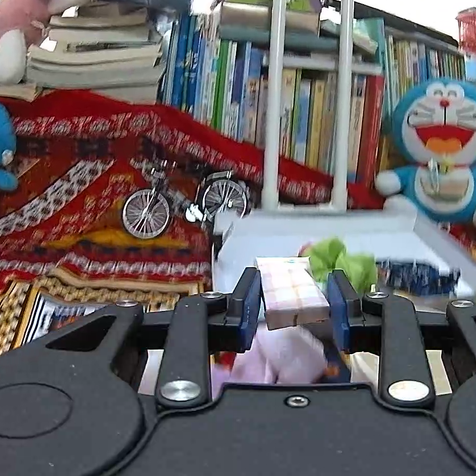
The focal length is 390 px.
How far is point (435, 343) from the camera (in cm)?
9.3
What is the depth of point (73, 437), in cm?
4.2
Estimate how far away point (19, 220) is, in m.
0.432
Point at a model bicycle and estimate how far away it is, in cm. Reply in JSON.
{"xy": [150, 209], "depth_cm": 49.5}
